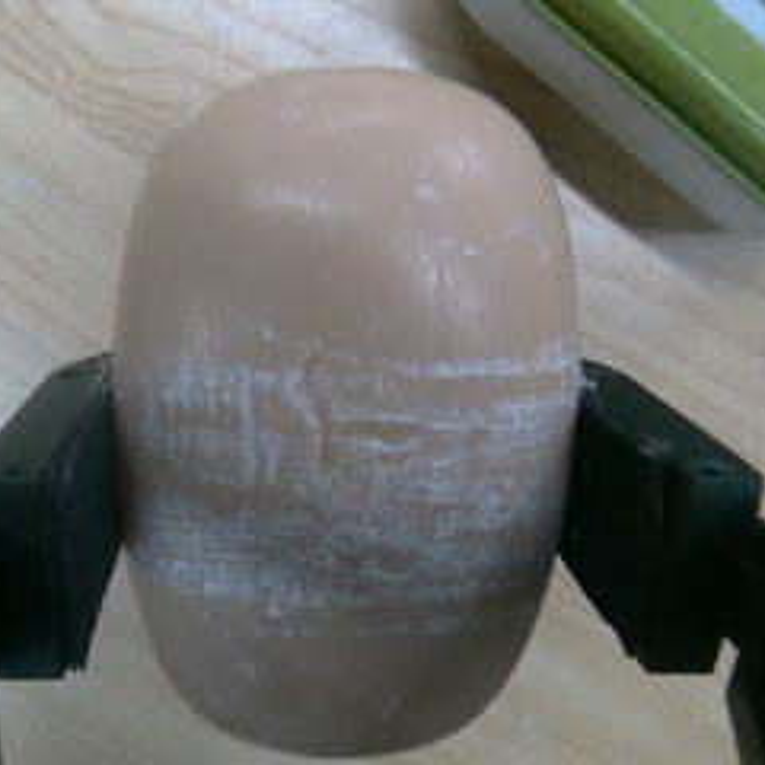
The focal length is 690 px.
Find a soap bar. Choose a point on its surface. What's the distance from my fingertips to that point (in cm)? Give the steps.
Where the fingertips would meet: pixel (346, 435), depth: about 11.2 cm
Soap bar: pixel (345, 374), depth: about 7.1 cm
Forward = object depth - fingertip depth = 7.1 - 11.2 = -4.1 cm
Right of the fingertips: about -0.3 cm
Down from the fingertips: about -0.9 cm
Total distance = sqrt(forward^2 + right^2 + down^2) = sqrt((-4.1)^2 + (-0.3)^2 + (-0.9)^2) = 4.2 cm
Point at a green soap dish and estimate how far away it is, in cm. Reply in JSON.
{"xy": [693, 90], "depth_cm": 9.3}
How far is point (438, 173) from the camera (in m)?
0.07
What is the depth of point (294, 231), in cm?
6.9
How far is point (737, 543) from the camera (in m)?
0.07
